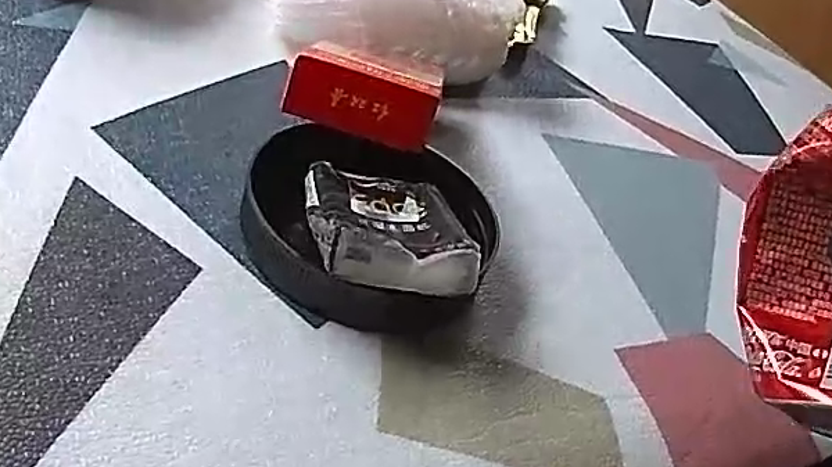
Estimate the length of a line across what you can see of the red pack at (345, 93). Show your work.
Physical size: about 5.7 cm
Edges: (287, 76), (435, 119)
Size in pixels = sqrt((435 - 287)^2 + (119 - 76)^2) = 154 px
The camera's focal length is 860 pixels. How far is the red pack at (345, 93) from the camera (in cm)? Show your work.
Distance from the camera = focal length * physical size / size in pixels = 860 * 5.7 / 154 = 31.8 cm
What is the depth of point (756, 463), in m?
0.303
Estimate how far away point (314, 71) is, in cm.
30.8
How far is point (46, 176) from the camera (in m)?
0.288
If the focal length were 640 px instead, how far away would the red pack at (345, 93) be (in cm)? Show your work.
Distance from the camera = focal length * physical size / size in pixels = 640 * 5.7 / 154 = 23.7 cm
